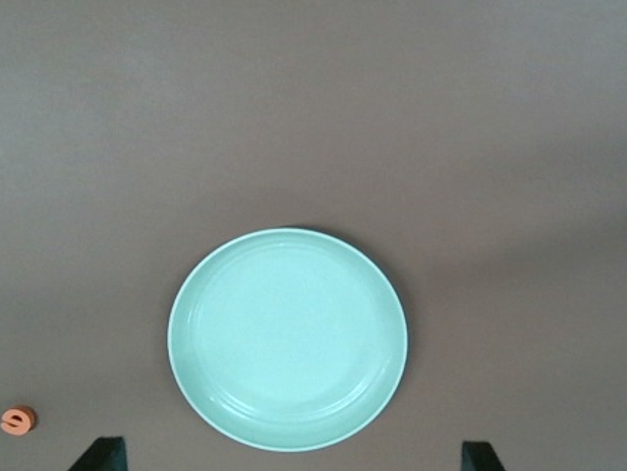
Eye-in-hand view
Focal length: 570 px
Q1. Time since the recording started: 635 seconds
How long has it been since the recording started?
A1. It has been 635 seconds since the recording started.

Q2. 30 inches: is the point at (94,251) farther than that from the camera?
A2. No.

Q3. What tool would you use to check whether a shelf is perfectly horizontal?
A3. A spirit level

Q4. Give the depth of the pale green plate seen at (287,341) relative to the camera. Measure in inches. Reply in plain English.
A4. Approximately 19.4 inches.

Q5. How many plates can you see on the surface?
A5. There is one plate.

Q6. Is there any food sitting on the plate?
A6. No, the plate is empty.

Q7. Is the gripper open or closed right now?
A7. The gripper is open, with its two dark fingers well apart.

